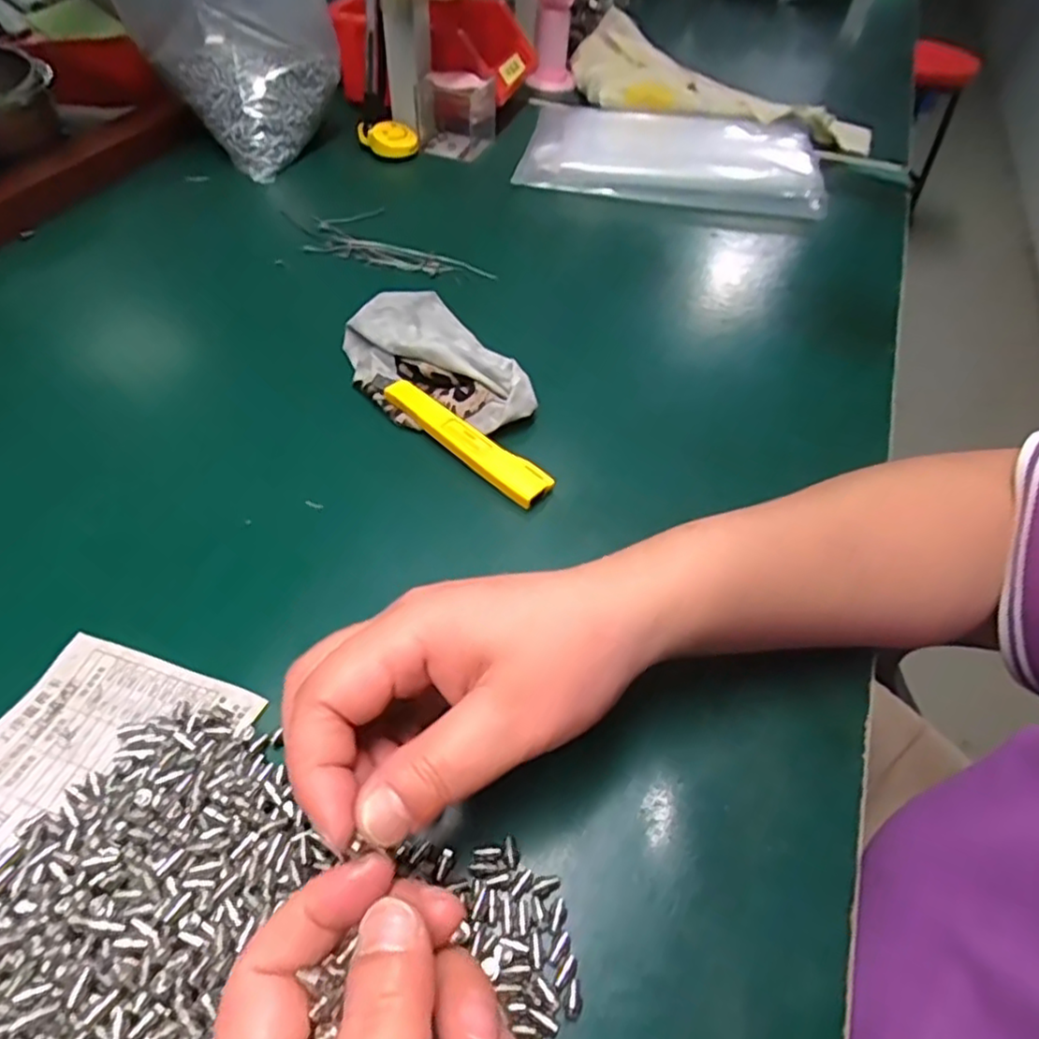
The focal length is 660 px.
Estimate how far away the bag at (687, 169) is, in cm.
62.4
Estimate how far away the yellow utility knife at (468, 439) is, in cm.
36.2
